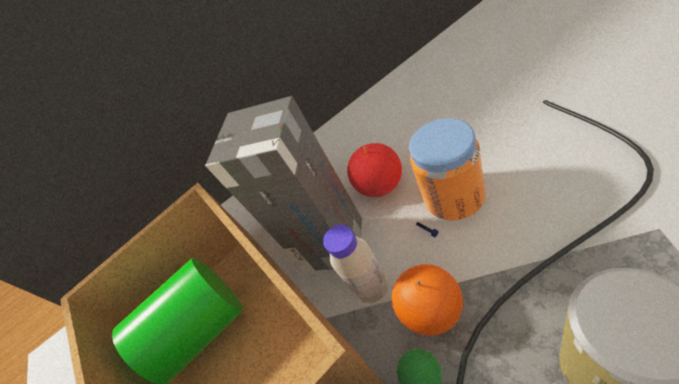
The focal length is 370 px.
Does the point at (606, 174) lie farther from the camera than the ball near (419, 368)? Answer yes or no. Yes
camera to the jar near (448, 168) distance pls
A rough figure will do. Reply in plain English. 0.37 m.
What's the camera depth reading for the bottle near (355, 264)? A rough figure will do. Reply in plain English. Its depth is about 0.36 m.
